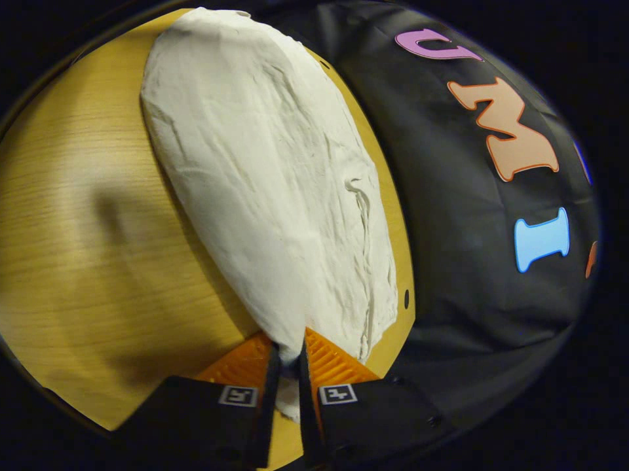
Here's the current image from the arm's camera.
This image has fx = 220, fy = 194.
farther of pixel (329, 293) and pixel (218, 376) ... Pixel (329, 293).
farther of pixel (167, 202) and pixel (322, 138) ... Pixel (322, 138).
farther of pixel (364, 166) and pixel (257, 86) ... Pixel (364, 166).
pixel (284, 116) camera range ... 17.4cm.
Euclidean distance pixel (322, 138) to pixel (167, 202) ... 16.4cm.
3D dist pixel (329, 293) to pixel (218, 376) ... 13.2cm.
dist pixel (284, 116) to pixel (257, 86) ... 5.0cm.
